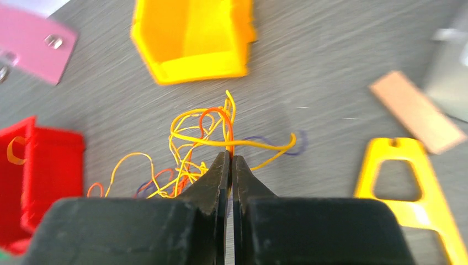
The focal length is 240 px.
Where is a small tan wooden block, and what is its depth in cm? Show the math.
Location: (432, 129)
Endpoints: (404, 126), (429, 100)
Span in pixels = √((429 - 404)² + (126 - 100)²) = 36 px
Real span ≈ 2.8 cm
Depth = focal length × real span / span in pixels = 240 × 2.8 / 36 = 18.7 cm
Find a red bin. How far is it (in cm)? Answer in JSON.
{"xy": [41, 179], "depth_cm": 31.0}
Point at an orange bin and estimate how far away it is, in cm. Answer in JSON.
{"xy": [193, 34], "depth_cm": 32.7}
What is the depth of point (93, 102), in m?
0.392
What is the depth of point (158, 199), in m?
0.035
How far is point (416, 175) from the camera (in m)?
0.194
